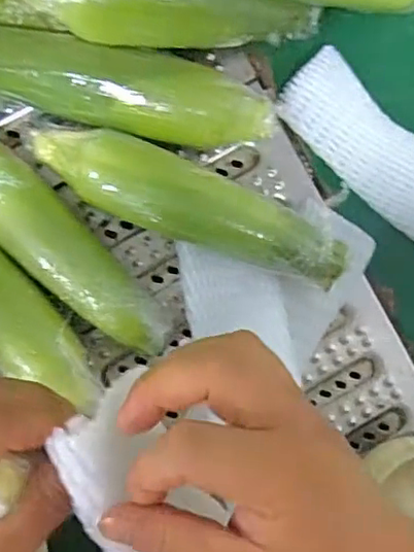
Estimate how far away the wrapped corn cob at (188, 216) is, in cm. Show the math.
Opposite edges: (29, 136), (343, 270)
Real span: about 24.4 cm
Span in the image = sqrt((343 - 29)^2 + (270 - 136)^2) = 341 px
Focal length: about 620 px
Depth = focal length * real span / span in the image = 620 * 24.4 / 341 = 44.4 cm
